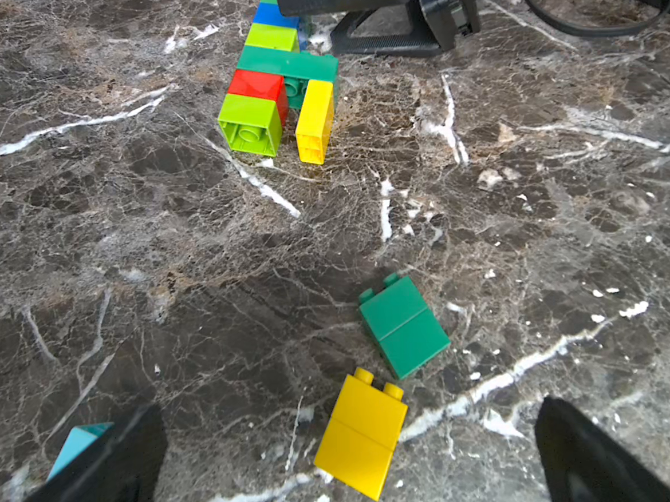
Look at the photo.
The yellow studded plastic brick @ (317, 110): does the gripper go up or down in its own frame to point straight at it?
up

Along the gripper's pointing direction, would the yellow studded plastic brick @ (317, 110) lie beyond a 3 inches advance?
yes

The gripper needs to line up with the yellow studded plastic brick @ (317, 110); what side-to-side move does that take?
0.6 inches left

